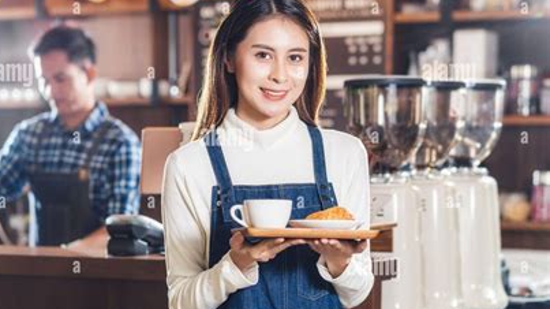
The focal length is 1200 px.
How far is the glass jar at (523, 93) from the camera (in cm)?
474.6
